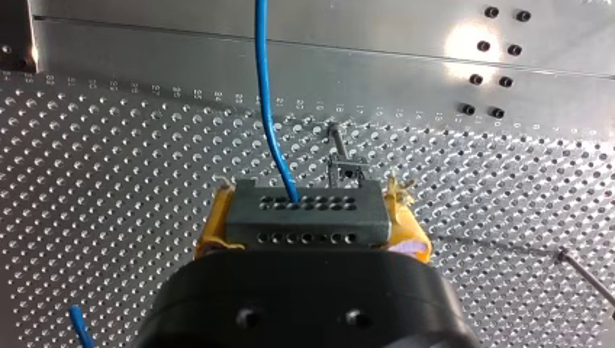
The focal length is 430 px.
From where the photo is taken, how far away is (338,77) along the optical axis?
0.417 meters

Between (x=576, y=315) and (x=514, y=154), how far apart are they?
23.5cm

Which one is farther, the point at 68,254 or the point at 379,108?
the point at 68,254

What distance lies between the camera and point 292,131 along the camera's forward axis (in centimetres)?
43.6

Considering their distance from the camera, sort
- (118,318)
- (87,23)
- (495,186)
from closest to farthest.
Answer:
1. (87,23)
2. (495,186)
3. (118,318)

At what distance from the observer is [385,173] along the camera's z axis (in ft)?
1.509

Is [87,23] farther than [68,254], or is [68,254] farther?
[68,254]

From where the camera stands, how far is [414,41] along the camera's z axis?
40.6 cm

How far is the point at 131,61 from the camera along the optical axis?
1.343ft

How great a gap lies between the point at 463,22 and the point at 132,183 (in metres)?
0.362

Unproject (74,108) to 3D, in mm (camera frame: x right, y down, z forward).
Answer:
(-225, -69, 424)

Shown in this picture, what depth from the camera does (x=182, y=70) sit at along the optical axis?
1.356 feet

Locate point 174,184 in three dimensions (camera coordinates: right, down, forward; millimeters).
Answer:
(-138, 6, 455)

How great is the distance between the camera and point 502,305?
0.519 meters

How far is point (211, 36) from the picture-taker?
0.403 metres

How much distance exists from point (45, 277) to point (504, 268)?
0.522 metres

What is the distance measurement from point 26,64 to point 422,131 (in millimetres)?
388

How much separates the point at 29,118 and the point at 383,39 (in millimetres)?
352

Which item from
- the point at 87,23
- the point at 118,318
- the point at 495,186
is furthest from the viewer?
the point at 118,318

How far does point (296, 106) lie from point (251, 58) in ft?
0.203

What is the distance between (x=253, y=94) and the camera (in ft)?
1.389

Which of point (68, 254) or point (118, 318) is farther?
point (118, 318)

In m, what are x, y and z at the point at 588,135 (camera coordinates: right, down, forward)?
(0.286, -0.044, 0.443)
